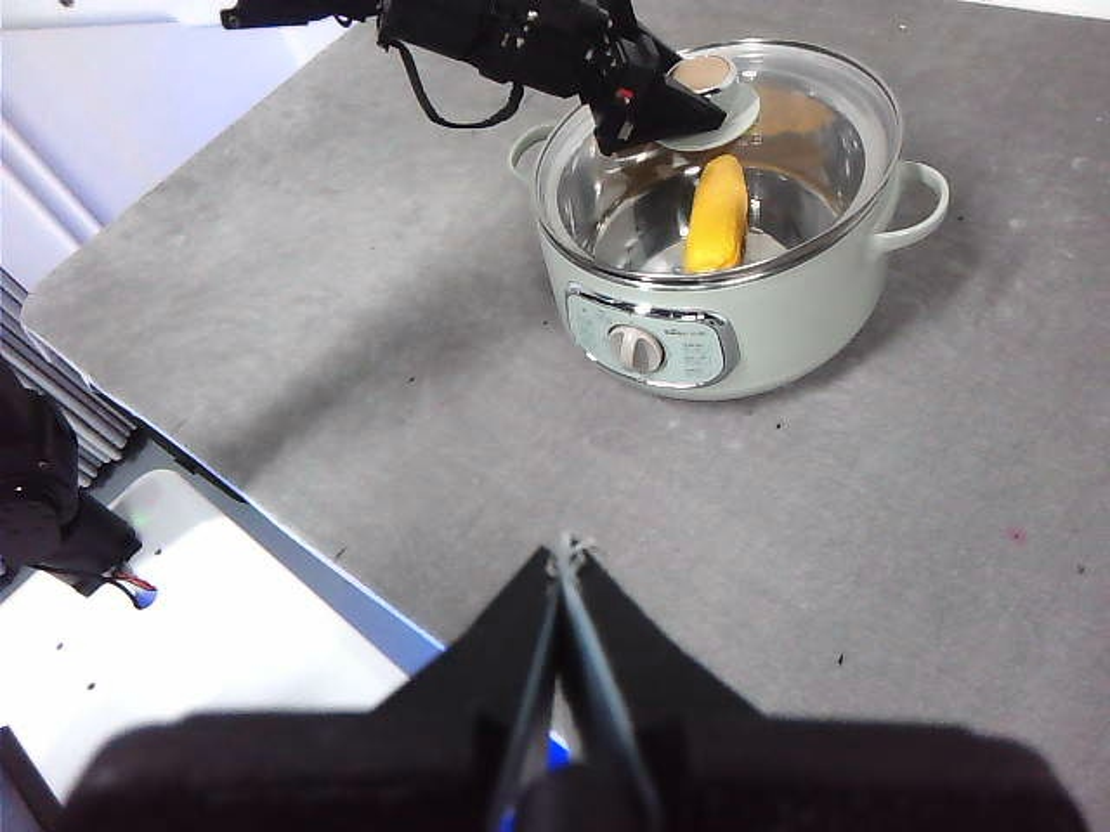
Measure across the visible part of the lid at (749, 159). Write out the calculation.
Physical size ≈ 23.9 cm
Opposite edges: (537, 195), (901, 134)
Size in pixels = √((901 - 537)² + (195 - 134)²) = 369 px
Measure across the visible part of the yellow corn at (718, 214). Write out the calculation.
Physical size ≈ 3.9 cm
Opposite edges: (693, 211), (746, 219)
Size in pixels = √((746 - 693)² + (219 - 211)²) = 54 px
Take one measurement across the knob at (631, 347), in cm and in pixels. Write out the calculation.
Physical size ≈ 3.9 cm
Opposite edges: (609, 336), (661, 363)
Size in pixels = √((661 - 609)² + (363 - 336)²) = 59 px
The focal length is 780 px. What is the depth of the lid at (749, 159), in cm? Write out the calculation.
Depth = focal length · physical size / size in pixels = 780 · 23.9 / 369 = 50.5 cm
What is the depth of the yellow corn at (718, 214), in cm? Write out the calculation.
Depth = focal length · physical size / size in pixels = 780 · 3.9 / 54 = 56.3 cm
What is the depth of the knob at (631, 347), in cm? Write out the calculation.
Depth = focal length · physical size / size in pixels = 780 · 3.9 / 59 = 51.6 cm
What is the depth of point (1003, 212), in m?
0.62
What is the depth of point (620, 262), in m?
0.63
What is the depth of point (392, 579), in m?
0.55
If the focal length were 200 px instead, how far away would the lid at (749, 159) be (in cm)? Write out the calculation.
Depth = focal length · physical size / size in pixels = 200 · 23.9 / 369 = 13.0 cm
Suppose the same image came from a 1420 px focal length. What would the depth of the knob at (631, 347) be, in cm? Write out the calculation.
Depth = focal length · physical size / size in pixels = 1420 · 3.9 / 59 = 93.9 cm
